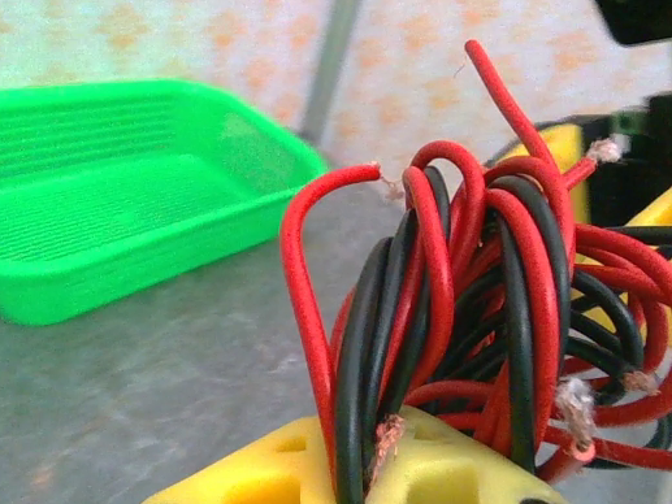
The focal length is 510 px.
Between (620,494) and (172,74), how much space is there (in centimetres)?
68.4

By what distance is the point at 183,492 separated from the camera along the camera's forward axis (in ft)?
0.22

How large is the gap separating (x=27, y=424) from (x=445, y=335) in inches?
15.32

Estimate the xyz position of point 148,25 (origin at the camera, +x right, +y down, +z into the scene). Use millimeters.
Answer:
(-216, -262, 596)

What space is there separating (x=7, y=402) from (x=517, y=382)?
16.38 inches

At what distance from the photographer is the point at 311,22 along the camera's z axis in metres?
0.78

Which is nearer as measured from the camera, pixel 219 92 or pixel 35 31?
pixel 35 31

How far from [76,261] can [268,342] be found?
0.19m

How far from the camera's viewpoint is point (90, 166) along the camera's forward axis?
1.996 feet

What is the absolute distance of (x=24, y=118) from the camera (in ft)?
1.75

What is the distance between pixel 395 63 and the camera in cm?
77.8

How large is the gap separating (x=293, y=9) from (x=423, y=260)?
0.75 meters

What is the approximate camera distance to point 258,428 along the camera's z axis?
1.368ft

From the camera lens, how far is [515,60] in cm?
66.3

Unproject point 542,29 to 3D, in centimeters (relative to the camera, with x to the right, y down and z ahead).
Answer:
(26.0, -28.1, 62.9)

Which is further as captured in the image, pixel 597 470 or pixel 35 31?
pixel 35 31

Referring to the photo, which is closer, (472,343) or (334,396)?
(334,396)

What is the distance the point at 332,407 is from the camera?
0.229ft

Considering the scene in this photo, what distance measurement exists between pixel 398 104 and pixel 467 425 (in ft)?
2.49

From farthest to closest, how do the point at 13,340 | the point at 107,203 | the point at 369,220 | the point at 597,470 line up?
the point at 369,220
the point at 107,203
the point at 597,470
the point at 13,340

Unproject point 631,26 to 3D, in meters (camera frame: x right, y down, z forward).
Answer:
(0.097, -0.074, 0.163)

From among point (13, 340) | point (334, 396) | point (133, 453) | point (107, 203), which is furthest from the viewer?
point (107, 203)

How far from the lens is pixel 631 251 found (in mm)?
80
